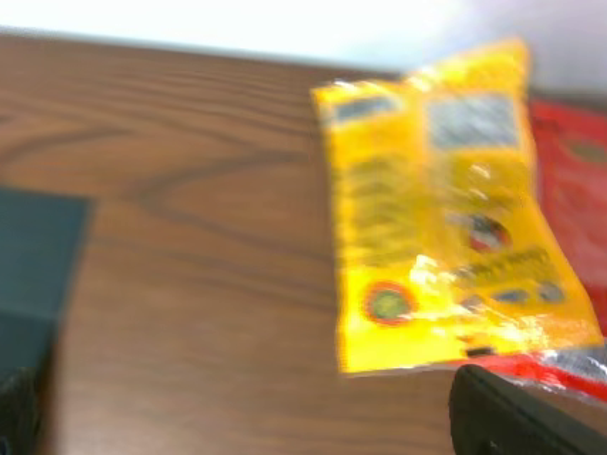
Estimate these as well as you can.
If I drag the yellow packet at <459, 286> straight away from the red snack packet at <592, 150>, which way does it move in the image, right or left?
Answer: Left
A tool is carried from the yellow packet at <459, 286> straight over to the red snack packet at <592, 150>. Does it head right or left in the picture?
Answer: Right
